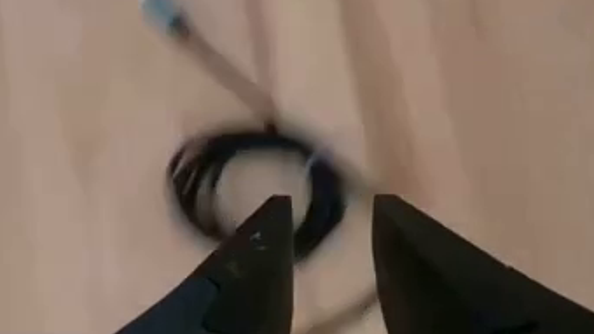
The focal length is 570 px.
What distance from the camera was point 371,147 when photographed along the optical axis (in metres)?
0.30

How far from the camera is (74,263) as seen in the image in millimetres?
310

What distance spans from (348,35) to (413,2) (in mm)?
39

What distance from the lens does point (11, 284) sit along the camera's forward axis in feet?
1.02

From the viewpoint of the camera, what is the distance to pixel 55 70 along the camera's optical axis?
31.5 centimetres

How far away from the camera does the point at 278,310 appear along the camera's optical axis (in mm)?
77

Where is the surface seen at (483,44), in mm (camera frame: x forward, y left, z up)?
(297, -98, 65)

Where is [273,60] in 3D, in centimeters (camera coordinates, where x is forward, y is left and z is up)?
(30.5, 1.3, 5.8)

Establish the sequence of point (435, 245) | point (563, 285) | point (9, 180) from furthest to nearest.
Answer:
point (9, 180)
point (563, 285)
point (435, 245)

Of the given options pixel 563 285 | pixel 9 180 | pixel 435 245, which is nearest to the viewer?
pixel 435 245

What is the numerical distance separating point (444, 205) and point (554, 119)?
0.236 ft

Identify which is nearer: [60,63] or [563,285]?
[563,285]

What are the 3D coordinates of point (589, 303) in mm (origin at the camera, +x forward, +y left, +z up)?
(289, -145, -67)

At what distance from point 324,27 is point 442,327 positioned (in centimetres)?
25.0

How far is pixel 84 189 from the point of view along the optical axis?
12.24 inches

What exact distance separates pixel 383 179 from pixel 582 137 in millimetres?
104

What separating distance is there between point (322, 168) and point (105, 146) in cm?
12.1

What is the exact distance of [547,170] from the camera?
293 mm

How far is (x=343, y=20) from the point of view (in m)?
0.30

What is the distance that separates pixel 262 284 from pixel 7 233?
0.29m

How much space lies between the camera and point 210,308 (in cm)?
6.4

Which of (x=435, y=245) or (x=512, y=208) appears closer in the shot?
(x=435, y=245)

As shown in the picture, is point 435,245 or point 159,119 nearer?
point 435,245
